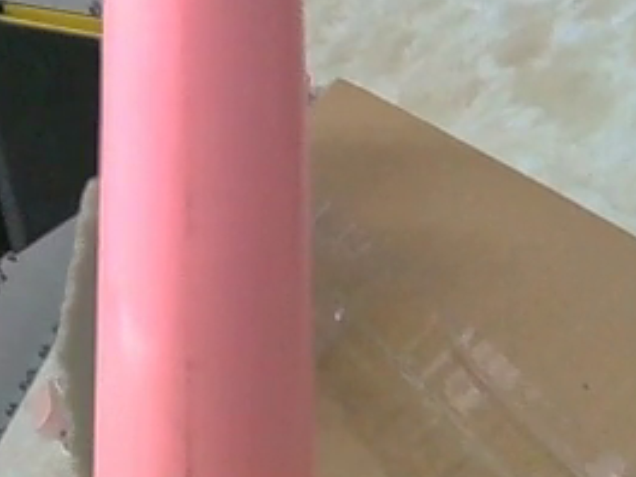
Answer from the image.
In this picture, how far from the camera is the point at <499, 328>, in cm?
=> 26.7 cm
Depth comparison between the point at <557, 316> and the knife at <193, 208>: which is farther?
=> The point at <557, 316>
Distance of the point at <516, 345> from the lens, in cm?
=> 26.1 cm
